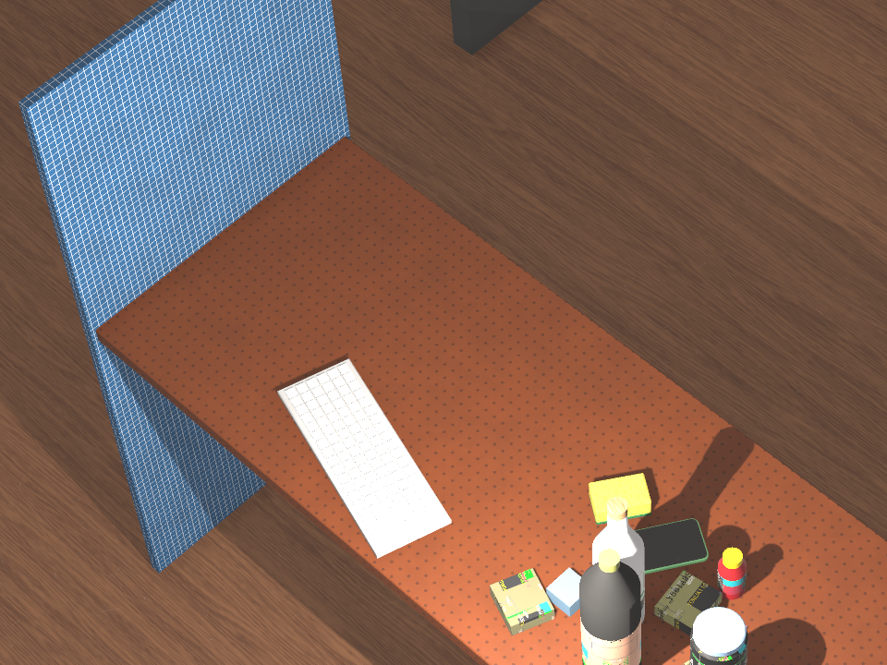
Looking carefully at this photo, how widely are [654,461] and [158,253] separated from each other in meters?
0.90

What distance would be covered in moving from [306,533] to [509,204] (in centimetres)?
88.0

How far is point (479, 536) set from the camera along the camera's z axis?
4.15m

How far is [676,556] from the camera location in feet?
13.44

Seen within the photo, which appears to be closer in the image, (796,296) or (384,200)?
(384,200)

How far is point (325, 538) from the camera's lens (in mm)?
5069

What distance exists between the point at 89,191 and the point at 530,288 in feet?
2.46

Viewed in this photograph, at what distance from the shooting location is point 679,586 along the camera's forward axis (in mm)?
4044

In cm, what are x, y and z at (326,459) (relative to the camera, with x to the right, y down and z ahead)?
(-18.5, 20.1, 423.4)

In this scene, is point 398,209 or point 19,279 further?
point 19,279

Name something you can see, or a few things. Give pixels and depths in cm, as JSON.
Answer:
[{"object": "jar", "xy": [719, 638], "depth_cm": 384.2}, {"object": "keyboard", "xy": [364, 458], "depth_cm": 423.1}]

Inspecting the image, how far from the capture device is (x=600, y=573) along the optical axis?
12.356ft

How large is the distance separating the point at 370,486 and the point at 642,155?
1.60 metres

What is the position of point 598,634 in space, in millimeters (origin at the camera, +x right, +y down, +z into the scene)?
(222, 433, 3842)

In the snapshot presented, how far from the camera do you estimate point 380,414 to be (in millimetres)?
4283

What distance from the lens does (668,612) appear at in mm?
4017

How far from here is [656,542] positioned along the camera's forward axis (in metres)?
4.11
